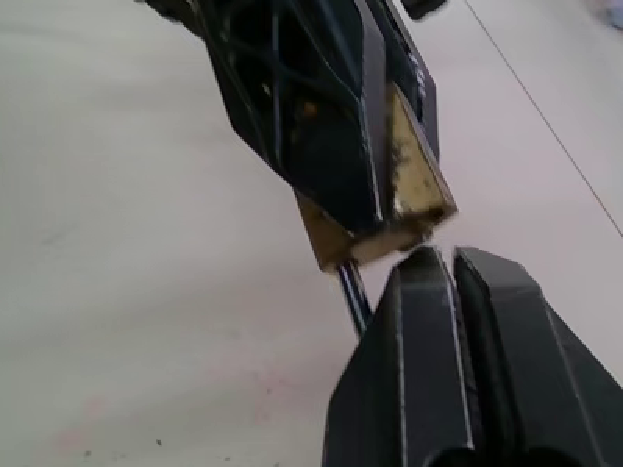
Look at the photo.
The estimated depth of the spot at x=367, y=188 from the camera is 9.4 centimeters.
The estimated distance from the spot at x=199, y=449 to the spot at x=412, y=111 is 12.5 centimeters.
Along the camera's viewing axis, the spot at x=412, y=111 is 10.4 centimeters out.
The distance between the camera and the spot at x=199, y=449 comes out to 18.2 centimeters.
